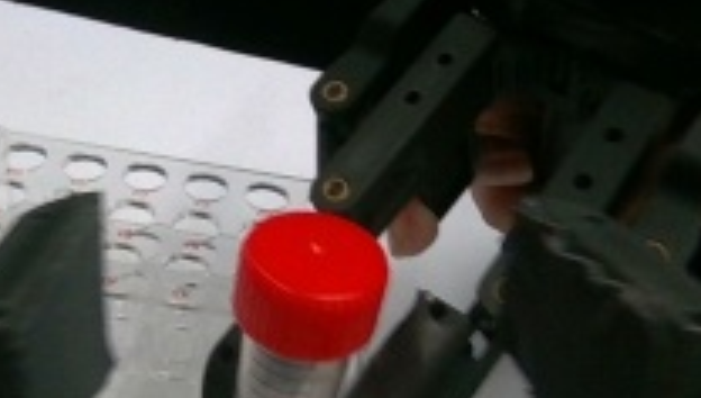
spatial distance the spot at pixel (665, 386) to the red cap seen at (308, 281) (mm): 43
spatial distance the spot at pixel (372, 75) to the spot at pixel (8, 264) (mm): 94
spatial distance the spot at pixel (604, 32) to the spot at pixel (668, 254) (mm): 45
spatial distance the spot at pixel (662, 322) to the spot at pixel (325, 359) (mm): 44
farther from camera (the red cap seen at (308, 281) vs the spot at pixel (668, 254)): spot at pixel (668, 254)
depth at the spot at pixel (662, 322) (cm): 7.0
